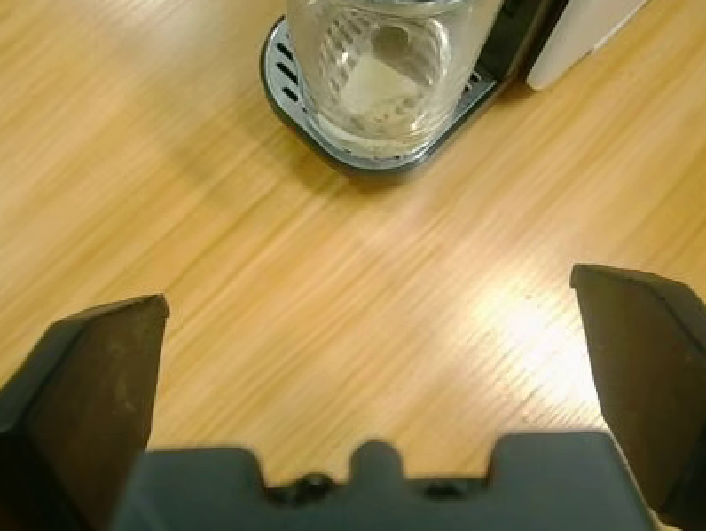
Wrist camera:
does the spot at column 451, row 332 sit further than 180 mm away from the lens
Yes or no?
Yes

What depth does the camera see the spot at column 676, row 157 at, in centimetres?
25.4

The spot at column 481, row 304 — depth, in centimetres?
23.0

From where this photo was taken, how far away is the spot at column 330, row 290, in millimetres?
229

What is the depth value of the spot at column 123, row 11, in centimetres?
26.2

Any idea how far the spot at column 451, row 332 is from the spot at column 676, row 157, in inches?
5.5

